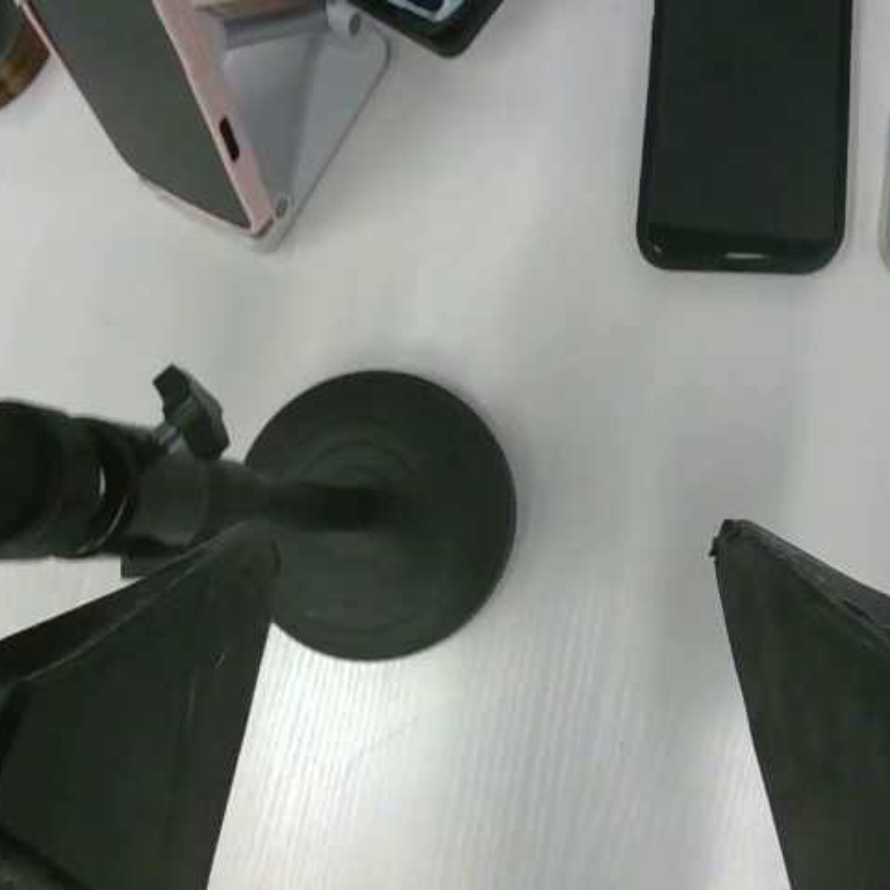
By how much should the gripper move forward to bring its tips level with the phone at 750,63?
0.230 m from the fingertips.
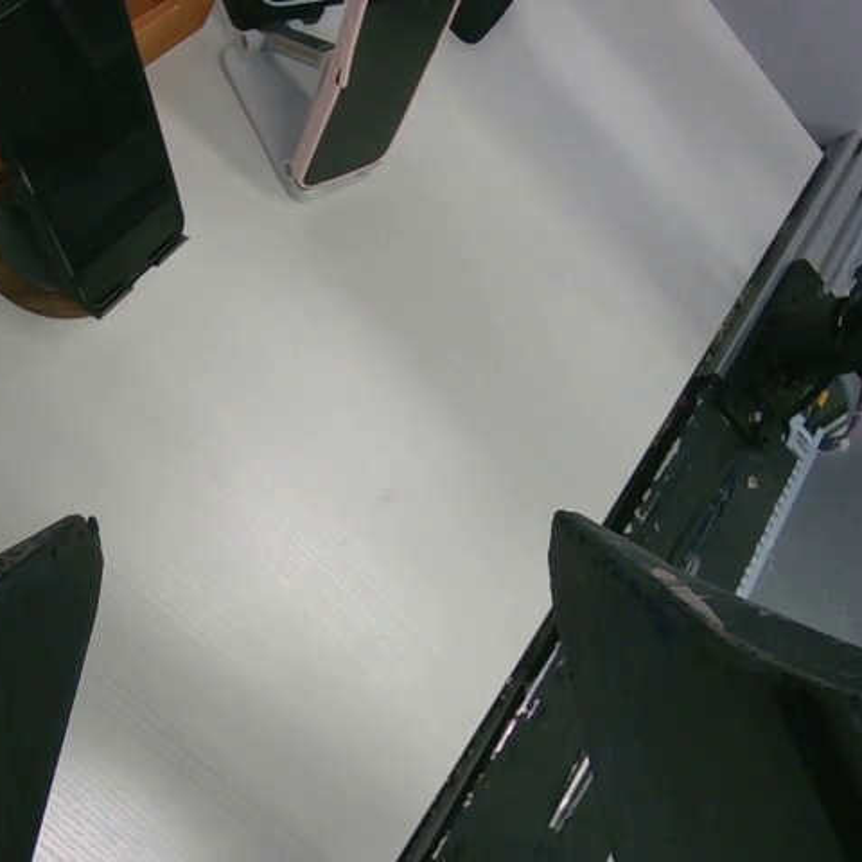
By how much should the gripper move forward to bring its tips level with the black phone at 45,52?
0.217 m from the fingertips.
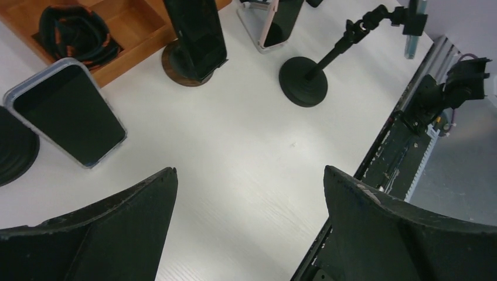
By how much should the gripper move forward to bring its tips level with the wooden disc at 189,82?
0.279 m from the fingertips.
